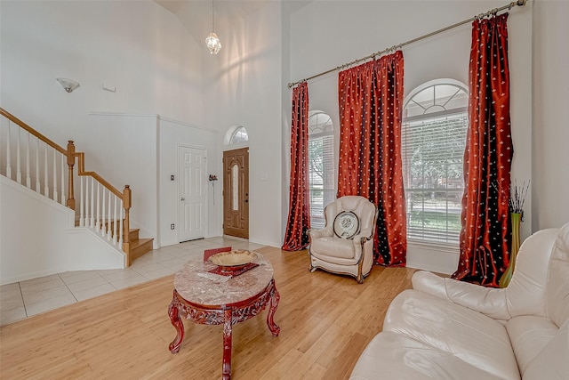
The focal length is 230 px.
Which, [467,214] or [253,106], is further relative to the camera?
[253,106]

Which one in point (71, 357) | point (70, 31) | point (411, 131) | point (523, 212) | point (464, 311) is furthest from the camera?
point (70, 31)

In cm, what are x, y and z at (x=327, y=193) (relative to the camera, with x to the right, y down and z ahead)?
(80, 7, 433)

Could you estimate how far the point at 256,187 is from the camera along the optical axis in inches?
194

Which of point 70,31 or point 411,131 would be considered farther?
point 70,31

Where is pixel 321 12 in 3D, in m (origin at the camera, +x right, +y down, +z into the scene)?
(0.67, -3.19, 4.21)

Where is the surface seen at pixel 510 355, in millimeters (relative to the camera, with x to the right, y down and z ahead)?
(1036, 757, 1068)

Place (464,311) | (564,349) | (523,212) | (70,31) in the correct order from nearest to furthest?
(564,349) → (464,311) → (523,212) → (70,31)

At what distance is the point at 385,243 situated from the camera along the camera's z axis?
11.4 ft

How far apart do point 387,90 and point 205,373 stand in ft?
12.4

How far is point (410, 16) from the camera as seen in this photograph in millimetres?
3350

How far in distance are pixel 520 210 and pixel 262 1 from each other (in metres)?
5.37

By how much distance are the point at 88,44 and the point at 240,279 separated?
5549mm

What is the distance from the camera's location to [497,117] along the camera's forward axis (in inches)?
106

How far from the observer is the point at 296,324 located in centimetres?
202

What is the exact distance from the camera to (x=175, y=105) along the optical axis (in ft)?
18.5

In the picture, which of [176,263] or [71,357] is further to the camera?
[176,263]

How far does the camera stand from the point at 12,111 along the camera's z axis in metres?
3.72

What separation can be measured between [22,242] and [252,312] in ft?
11.0

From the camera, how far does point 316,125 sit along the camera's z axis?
177 inches

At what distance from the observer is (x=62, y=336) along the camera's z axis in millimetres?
1857

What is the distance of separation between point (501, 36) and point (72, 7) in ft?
22.1

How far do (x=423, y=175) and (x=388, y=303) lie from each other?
1.97m
